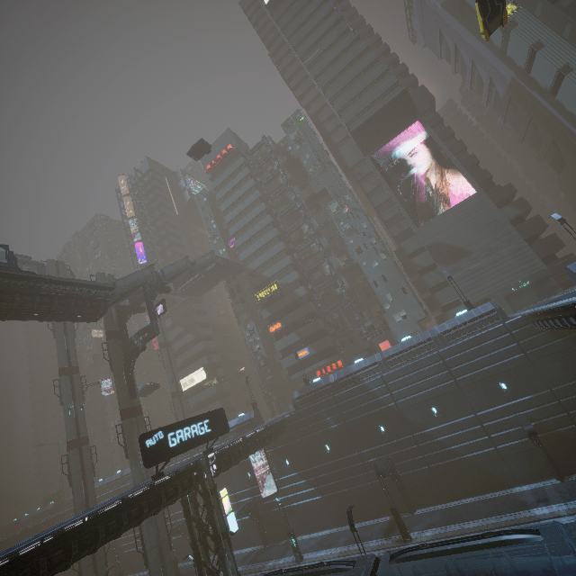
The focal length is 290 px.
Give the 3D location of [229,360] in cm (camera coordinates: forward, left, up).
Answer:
(6244, 1278, -1571)

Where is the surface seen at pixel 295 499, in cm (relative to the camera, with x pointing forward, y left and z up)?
(3266, -87, -2393)

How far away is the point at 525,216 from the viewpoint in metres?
39.2

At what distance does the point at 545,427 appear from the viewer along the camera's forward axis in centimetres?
2330

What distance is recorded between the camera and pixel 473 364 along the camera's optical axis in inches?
1031

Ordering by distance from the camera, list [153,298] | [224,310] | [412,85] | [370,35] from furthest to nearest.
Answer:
[224,310], [370,35], [412,85], [153,298]

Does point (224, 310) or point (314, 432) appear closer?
point (314, 432)

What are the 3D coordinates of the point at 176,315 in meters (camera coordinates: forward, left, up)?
(63.09, 24.35, -6.01)

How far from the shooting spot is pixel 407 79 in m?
47.3

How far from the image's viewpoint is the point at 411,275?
144 feet

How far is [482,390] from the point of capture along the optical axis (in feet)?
84.6

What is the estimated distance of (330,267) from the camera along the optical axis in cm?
4603

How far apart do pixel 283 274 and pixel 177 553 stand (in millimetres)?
42878

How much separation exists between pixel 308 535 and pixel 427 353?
23.7 metres

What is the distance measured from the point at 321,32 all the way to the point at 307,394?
5877 centimetres

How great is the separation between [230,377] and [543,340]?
51.0 meters

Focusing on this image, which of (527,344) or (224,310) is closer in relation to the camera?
(527,344)

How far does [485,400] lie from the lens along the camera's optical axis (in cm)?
2559

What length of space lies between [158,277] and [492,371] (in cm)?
3613

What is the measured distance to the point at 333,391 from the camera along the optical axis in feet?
107

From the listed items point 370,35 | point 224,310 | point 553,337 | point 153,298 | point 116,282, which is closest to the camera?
point 553,337

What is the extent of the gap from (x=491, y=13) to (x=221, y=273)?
4498 cm

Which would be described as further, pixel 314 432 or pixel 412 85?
pixel 412 85
